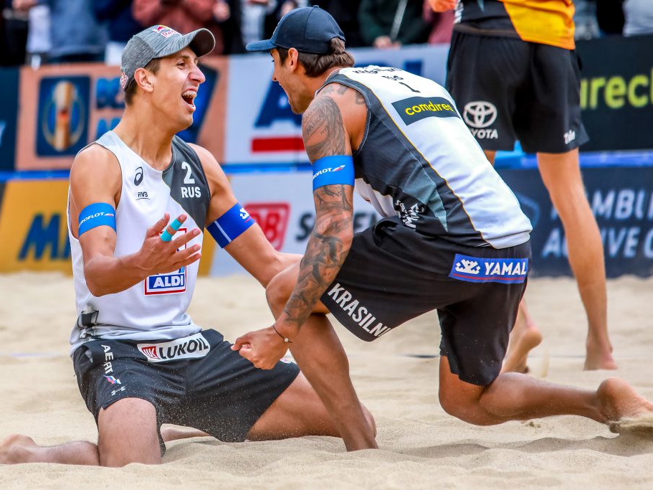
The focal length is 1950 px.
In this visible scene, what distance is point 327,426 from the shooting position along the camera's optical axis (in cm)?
735

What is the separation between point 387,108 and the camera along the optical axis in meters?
6.42

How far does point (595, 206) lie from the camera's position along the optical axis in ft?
43.9

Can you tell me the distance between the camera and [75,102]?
1625cm

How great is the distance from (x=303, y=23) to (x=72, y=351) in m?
1.50

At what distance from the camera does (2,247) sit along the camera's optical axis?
16.4 metres

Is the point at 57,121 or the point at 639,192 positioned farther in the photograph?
the point at 57,121

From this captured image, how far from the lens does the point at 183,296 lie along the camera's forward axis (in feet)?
24.0

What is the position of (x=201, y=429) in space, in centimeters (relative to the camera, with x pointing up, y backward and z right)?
(-69, -734, -47)

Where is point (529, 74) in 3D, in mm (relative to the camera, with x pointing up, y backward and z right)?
(796, -9162, 950)

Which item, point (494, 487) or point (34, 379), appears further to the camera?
point (34, 379)

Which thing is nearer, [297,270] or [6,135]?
[297,270]

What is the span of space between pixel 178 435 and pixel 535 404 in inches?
64.0

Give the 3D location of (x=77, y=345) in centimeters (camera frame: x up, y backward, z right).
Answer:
(-37, -716, -91)

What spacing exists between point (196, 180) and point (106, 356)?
3.08ft

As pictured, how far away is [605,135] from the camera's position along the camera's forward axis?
13.5 meters

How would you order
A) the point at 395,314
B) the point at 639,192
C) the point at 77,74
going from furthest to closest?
the point at 77,74
the point at 639,192
the point at 395,314

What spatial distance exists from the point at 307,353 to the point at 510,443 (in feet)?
2.88

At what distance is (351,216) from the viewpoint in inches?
244

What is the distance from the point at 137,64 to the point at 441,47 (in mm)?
7211

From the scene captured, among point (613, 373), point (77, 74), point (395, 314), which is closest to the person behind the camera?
point (395, 314)

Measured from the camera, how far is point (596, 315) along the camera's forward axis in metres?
9.09

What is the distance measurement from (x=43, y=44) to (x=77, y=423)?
1028cm
